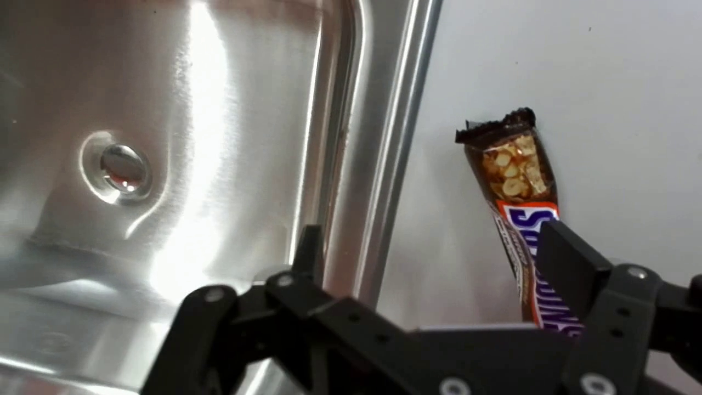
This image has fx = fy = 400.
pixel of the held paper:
not visible
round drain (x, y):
(x=124, y=167)
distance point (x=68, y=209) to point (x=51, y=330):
11.6 cm
